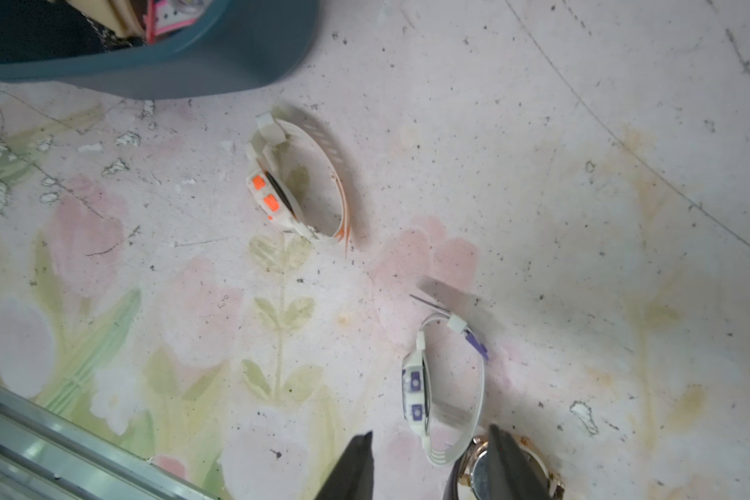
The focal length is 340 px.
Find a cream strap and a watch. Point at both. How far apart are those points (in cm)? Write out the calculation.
Cream strap: pixel (271, 193), depth: about 15.6 cm
Watch: pixel (416, 382), depth: about 15.3 cm
Gap in the image plane: about 10.4 cm
Depth gap = 15.6 - 15.3 = 0.3 cm
Distance = sqrt(gap in the image plane^2 + depth gap^2) = sqrt(10.4^2 + 0.3^2) = 10.4 cm
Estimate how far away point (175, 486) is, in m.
0.22
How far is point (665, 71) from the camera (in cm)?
15.0
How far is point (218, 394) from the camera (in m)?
0.21
